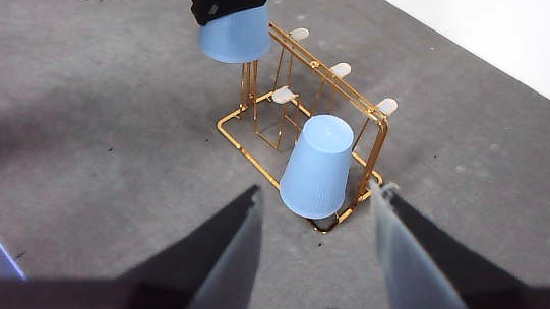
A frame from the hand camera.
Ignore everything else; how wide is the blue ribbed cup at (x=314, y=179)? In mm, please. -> 67 mm
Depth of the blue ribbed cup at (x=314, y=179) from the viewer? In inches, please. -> 19.7 in
